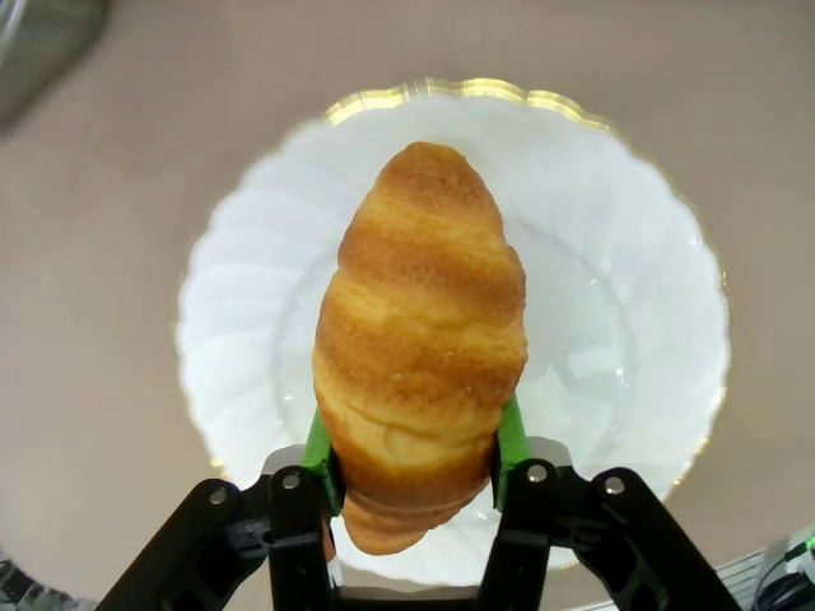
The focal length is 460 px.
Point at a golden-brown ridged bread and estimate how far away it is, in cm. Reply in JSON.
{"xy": [420, 331], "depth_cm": 10.4}
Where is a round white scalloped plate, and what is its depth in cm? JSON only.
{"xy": [637, 331], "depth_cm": 13.5}
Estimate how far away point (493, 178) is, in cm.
12.1
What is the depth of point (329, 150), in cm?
12.0
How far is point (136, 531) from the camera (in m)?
0.227
